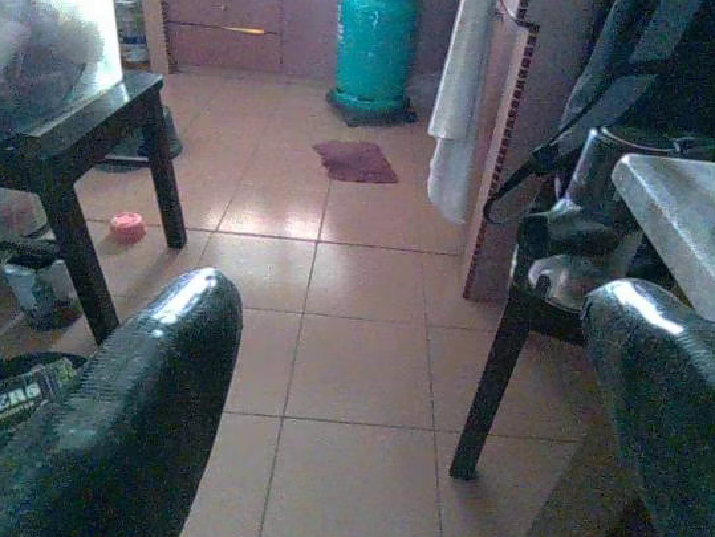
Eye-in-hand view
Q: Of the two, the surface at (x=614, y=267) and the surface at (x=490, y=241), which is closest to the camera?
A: The nearer one is the surface at (x=614, y=267).
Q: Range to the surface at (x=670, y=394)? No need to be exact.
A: 7 cm or so.
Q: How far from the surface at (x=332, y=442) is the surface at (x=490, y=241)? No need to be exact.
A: Looks like 49 cm.
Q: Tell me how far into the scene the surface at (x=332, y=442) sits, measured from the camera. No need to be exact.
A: The camera is 90 cm from the surface at (x=332, y=442).
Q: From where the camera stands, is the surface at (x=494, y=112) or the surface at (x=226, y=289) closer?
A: The surface at (x=226, y=289) is in front.
